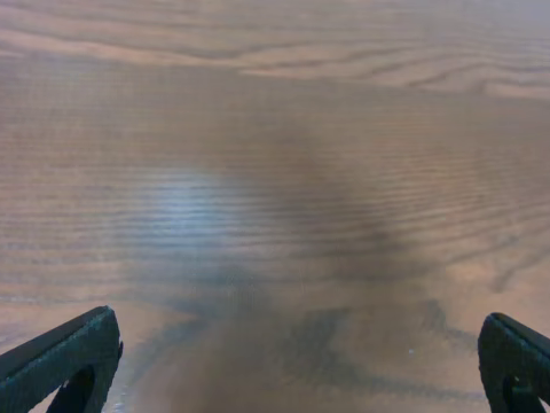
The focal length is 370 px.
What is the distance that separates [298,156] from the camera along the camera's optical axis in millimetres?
249

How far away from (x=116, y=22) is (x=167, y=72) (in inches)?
2.49

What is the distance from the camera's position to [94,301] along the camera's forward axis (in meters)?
0.183

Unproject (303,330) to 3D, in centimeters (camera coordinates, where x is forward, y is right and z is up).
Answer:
(19.2, 1.5, -6.4)

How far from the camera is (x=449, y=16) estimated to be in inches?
14.91

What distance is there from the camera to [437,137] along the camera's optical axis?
28.3 centimetres

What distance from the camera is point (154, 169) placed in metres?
0.225

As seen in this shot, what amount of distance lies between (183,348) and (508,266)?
0.205 m

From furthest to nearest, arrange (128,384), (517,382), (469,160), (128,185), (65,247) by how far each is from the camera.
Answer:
(469,160)
(128,185)
(65,247)
(128,384)
(517,382)

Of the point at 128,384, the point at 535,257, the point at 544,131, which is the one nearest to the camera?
the point at 128,384

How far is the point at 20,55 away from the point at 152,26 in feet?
0.298

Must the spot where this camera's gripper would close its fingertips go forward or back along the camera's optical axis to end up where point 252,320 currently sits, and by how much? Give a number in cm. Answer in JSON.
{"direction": "forward", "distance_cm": 9.6}

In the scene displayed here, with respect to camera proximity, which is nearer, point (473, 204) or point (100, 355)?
point (100, 355)

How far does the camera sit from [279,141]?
0.252 metres

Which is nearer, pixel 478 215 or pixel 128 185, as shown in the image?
pixel 128 185

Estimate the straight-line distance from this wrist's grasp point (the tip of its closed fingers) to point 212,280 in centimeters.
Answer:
11.0

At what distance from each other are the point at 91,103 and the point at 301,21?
191 millimetres

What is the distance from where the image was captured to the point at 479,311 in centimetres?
21.4

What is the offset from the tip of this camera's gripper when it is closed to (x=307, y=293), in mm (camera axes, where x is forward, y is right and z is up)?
(108, 13, -13)

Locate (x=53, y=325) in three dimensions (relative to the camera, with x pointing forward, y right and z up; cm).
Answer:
(17.5, -10.1, -5.4)

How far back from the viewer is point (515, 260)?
0.237m

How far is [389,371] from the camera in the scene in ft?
0.620

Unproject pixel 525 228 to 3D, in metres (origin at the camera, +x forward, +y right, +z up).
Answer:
(0.252, 0.177, -0.016)

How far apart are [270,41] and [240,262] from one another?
0.631 feet

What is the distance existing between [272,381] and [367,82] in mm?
235

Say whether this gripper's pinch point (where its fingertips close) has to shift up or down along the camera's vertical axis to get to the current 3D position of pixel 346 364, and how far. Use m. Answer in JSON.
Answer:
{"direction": "down", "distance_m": 0.046}
